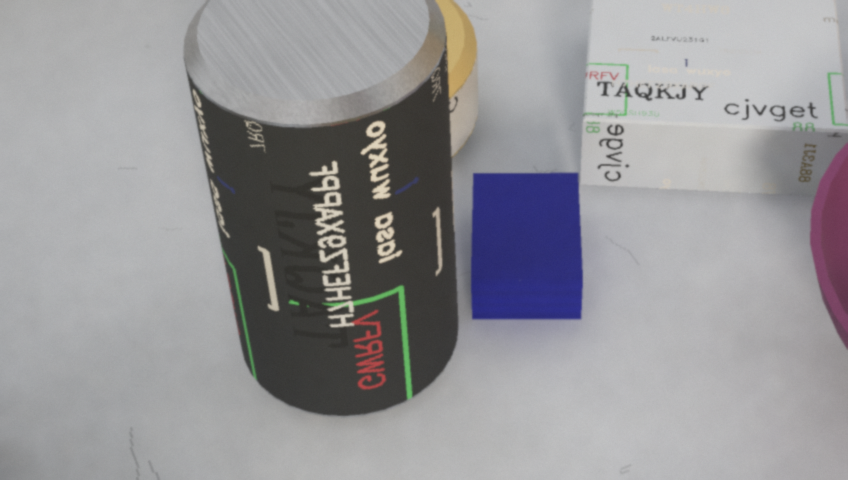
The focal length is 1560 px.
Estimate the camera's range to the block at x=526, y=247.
47.4 centimeters
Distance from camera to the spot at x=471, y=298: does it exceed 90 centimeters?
no
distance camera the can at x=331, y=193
38.5 centimeters
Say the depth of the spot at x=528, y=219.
48.2 centimeters
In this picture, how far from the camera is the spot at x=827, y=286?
41.8 centimeters
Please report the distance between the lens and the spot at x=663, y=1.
53.6 centimeters
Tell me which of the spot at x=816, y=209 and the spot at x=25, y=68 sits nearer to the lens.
the spot at x=816, y=209
